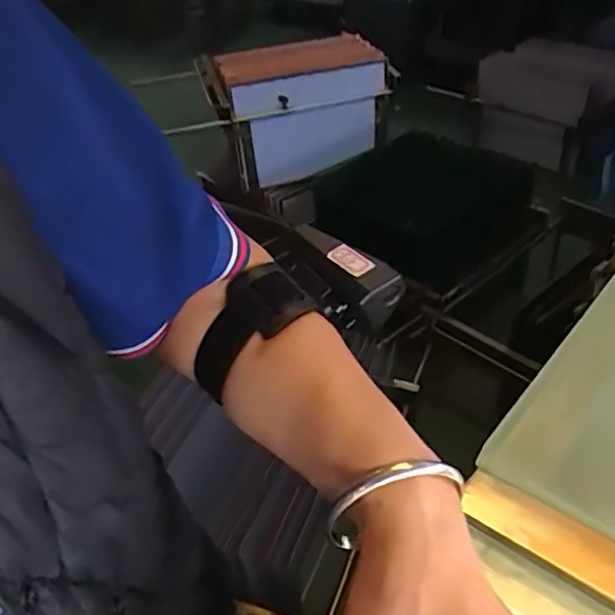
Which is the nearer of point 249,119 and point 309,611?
point 309,611

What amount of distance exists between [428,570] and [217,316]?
0.511ft

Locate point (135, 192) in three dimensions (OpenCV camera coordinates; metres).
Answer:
(-0.072, -0.048, 0.266)

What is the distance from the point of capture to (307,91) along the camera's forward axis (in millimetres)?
1585

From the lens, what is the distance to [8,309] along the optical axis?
183 mm

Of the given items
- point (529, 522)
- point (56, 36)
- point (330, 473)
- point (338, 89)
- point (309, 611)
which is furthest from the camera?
point (338, 89)

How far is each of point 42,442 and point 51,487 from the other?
0.056 ft

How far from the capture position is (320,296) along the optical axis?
337mm

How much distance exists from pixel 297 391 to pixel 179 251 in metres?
0.083

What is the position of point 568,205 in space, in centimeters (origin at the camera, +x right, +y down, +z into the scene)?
(68.5, -26.8, 167.6)

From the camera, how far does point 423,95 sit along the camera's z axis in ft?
8.039

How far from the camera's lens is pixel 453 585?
22.3cm

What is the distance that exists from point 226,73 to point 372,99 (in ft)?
1.286

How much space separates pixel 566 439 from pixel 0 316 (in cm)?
30.2

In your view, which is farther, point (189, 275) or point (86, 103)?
point (189, 275)

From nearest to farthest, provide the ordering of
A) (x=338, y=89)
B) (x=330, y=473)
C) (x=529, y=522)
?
(x=330, y=473), (x=529, y=522), (x=338, y=89)

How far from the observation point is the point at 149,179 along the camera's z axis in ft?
0.894

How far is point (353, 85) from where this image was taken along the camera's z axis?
1.598 metres

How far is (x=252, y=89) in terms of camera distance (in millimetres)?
1623

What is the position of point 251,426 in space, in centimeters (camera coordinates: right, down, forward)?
(-2.7, 5.8, 31.1)

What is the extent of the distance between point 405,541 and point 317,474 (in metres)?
0.059

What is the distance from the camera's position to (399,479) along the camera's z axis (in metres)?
0.248

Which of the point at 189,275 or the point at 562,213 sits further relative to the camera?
the point at 562,213
